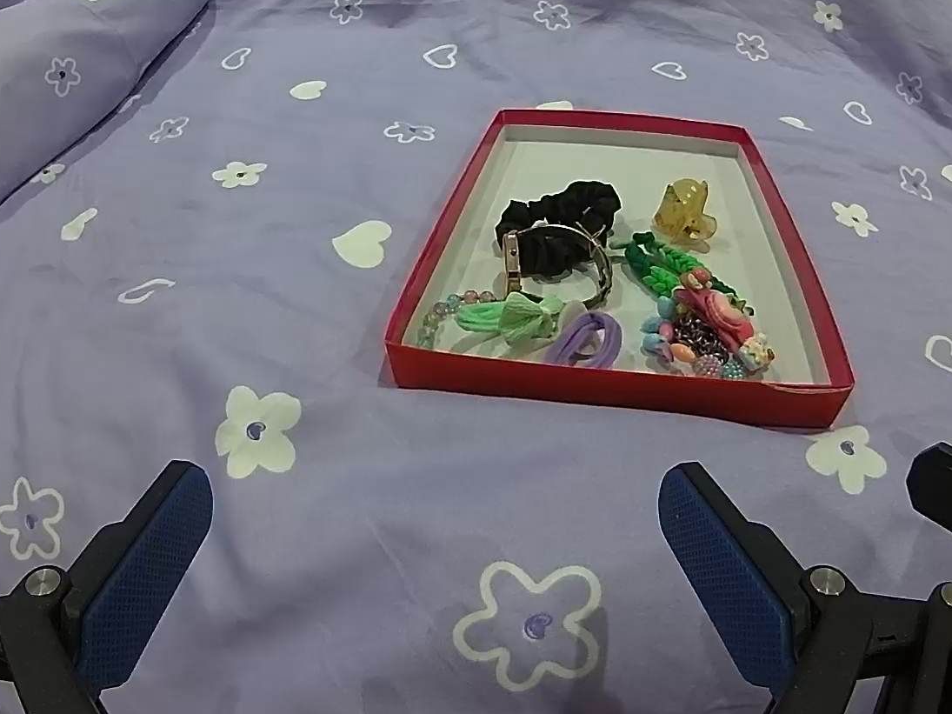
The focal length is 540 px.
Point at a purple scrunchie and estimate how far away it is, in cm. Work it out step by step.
Position in the image: (563, 343)
Edges: (560, 336), (620, 342)
Apparent size = √((620 - 560)² + (342 - 336)²) = 60 px
Real size ≈ 2.8 cm
Distance from the camera = focal length · real size / apparent size = 540 · 2.8 / 60 = 25.2 cm
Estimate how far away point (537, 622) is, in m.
0.134
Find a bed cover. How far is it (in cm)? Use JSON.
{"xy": [240, 18], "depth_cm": 58.8}
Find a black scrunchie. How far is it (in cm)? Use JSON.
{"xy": [588, 203], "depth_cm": 32.1}
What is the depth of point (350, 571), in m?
0.162
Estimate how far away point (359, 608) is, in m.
0.152
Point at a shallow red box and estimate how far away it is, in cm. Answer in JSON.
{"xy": [597, 143], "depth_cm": 42.0}
